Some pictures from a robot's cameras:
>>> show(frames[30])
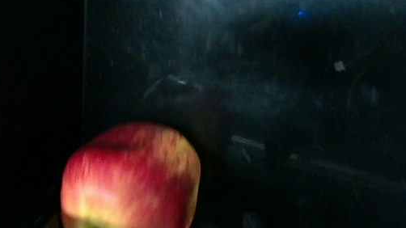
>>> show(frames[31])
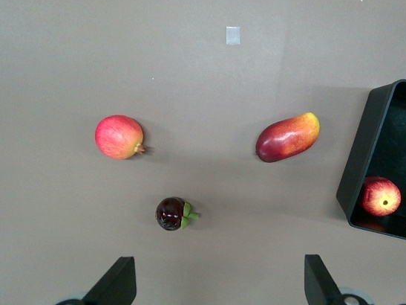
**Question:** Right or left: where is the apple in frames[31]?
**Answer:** Right

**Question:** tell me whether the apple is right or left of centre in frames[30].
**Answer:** Left

